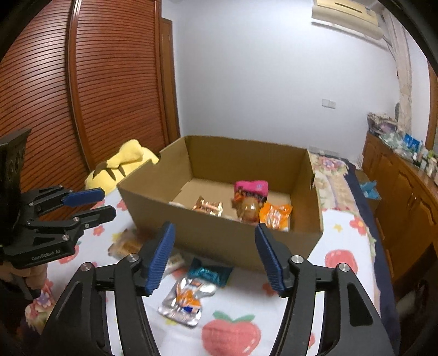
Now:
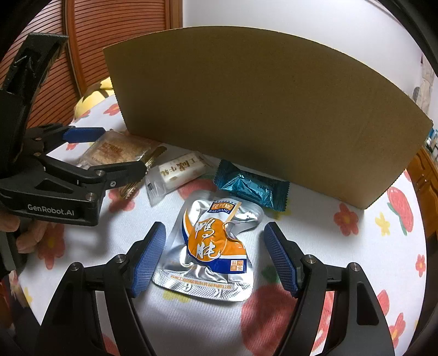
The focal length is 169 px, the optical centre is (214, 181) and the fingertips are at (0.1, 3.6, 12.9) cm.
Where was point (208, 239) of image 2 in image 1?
[184, 297]
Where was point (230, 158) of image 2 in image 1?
[200, 254]
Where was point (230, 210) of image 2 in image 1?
[198, 285]
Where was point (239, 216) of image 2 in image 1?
[201, 289]
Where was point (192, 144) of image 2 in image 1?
[178, 245]
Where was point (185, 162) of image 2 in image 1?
[174, 259]
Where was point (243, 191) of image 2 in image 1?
[203, 276]
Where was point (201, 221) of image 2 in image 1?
[183, 289]
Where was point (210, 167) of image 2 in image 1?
[187, 262]
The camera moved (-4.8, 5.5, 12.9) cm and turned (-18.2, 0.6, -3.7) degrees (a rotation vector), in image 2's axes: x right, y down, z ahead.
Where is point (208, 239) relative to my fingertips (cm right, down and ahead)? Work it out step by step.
Same point in image 1: (184, 297)
Lens distortion: too large to triangulate
Estimated depth ≈ 10.2 cm
Right of the camera = (x − centre x) × depth ÷ focal length = (208 − 214) × 10.2 ÷ 169 = -0.4 cm
Down from the camera = (y − centre y) × depth ÷ focal length = (239 − 181) × 10.2 ÷ 169 = 3.5 cm
From the fingertips = (right, down, depth) − fingertips = (-0.4, 3.5, 10.2) − (0.1, 3.6, 12.9) = (-0.5, -0.1, -2.7) cm
If I closed now, would that point be between the fingertips? maybe
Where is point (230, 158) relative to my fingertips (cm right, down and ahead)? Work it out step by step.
Same point in image 1: (200, 254)
Lens distortion: too large to triangulate
Estimated depth ≈ 15.9 cm
Right of the camera = (x − centre x) × depth ÷ focal length = (230 − 214) × 15.9 ÷ 169 = 1.5 cm
Down from the camera = (y − centre y) × depth ÷ focal length = (158 − 181) × 15.9 ÷ 169 = -2.2 cm
From the fingertips = (right, down, depth) − fingertips = (1.5, -2.2, 15.9) − (0.1, 3.6, 12.9) = (1.4, -5.8, 3.0) cm
If I closed now, would that point be between the fingertips? no
